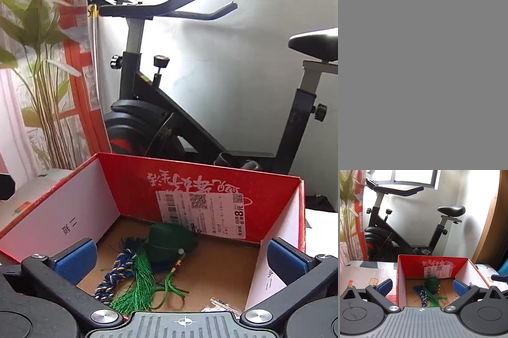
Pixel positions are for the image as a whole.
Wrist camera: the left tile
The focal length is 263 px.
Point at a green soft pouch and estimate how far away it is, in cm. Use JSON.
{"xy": [170, 242], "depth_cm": 33.5}
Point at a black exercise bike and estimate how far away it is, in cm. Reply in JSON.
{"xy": [195, 122], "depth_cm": 85.2}
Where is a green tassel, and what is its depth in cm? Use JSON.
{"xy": [138, 287], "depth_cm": 30.6}
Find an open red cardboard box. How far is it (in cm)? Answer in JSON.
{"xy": [131, 189], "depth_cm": 39.4}
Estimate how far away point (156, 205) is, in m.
0.390
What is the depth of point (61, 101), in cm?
65.4
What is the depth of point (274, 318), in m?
0.060
